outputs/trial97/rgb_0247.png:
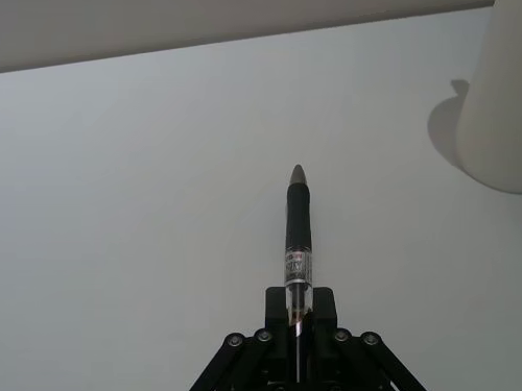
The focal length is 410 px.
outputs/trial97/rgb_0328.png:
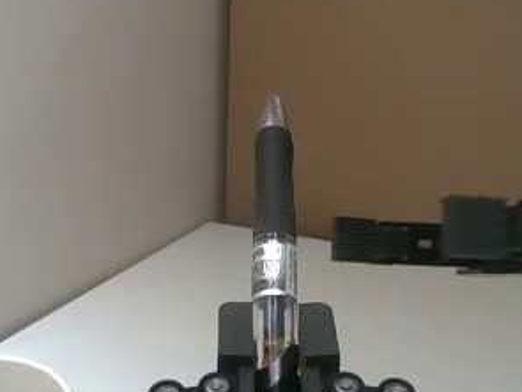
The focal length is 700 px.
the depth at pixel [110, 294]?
The depth is 24.9 inches.
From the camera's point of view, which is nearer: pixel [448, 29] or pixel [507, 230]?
Pixel [507, 230] is closer to the camera.
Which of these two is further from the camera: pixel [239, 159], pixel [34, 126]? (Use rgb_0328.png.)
That's pixel [239, 159].
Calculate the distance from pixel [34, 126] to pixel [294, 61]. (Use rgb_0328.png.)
roughly 13.0 inches
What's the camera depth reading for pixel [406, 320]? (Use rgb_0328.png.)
The depth is 24.3 inches.
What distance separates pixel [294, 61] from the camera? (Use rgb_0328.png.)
Around 30.5 inches.
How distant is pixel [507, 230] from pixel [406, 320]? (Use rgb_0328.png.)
About 16.6 inches, straight-line.
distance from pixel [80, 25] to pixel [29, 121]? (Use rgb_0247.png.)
Just about 3.3 inches.
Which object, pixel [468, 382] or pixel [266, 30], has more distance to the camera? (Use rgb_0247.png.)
That's pixel [266, 30].
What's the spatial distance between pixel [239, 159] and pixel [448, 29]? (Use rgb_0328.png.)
I'd say 11.1 inches.
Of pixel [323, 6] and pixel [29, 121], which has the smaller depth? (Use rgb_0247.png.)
Closer: pixel [29, 121]
